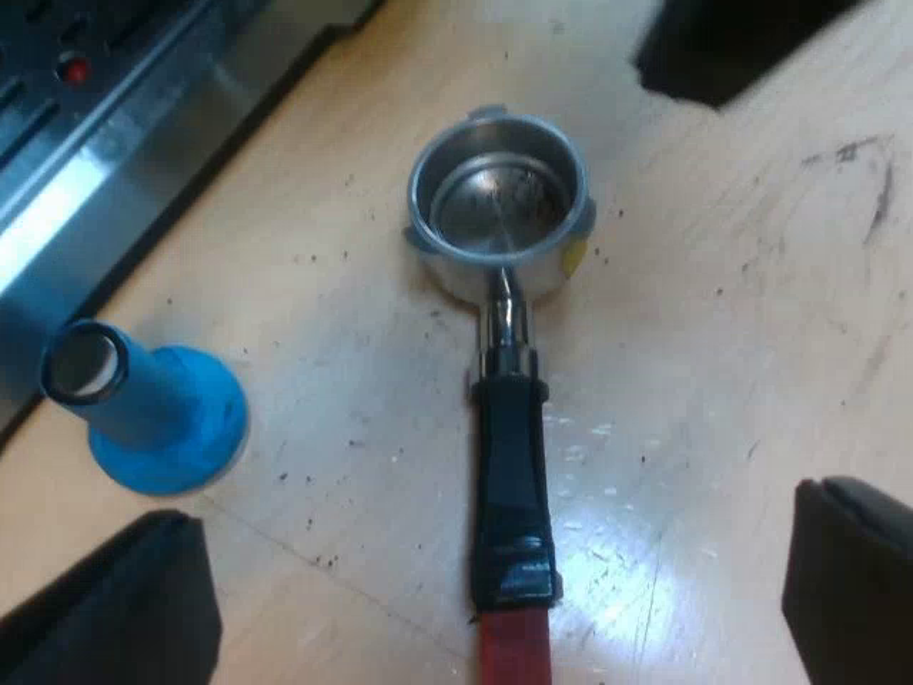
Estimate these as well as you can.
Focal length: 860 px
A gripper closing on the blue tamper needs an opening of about 0.046 m.
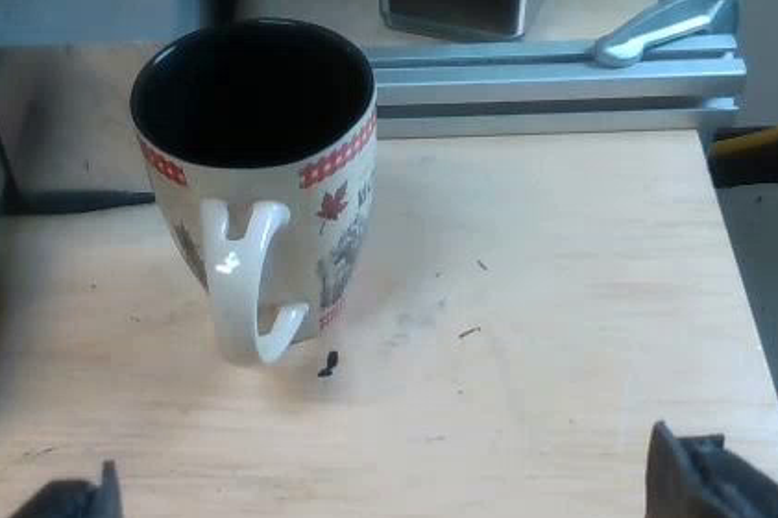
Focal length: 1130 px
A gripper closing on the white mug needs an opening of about 0.073 m.
